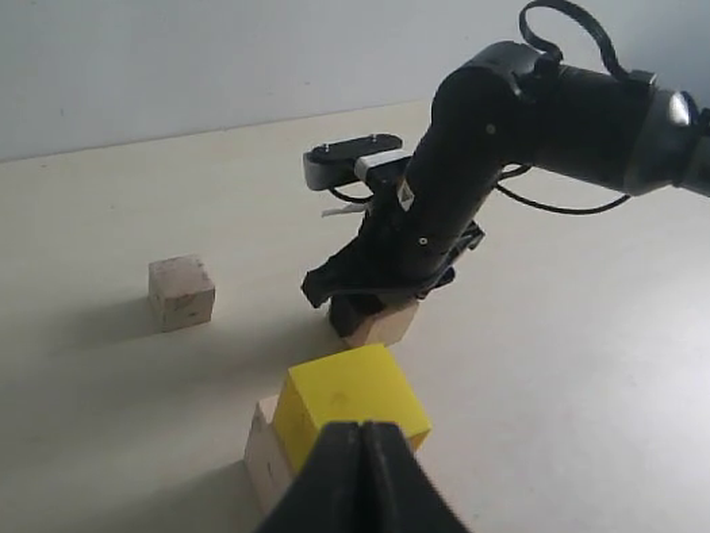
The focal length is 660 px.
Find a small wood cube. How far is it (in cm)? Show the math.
Pixel: (180, 284)
Edge pixels: (174, 258), (190, 326)
Apparent size = √((190 − 174)² + (326 − 258)²) = 70 px
True size ≈ 5.4 cm
Depth = focal length × true size / apparent size = 660 × 5.4 / 70 = 50.9 cm
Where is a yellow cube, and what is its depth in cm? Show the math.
Pixel: (360, 386)
Edge pixels: (276, 430), (412, 391)
Apparent size = √((412 − 276)² + (430 − 391)²) = 141 px
True size ≈ 8.4 cm
Depth = focal length × true size / apparent size = 660 × 8.4 / 141 = 39.3 cm
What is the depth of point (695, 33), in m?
1.09
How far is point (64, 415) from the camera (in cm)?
46.0
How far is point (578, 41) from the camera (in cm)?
93.0
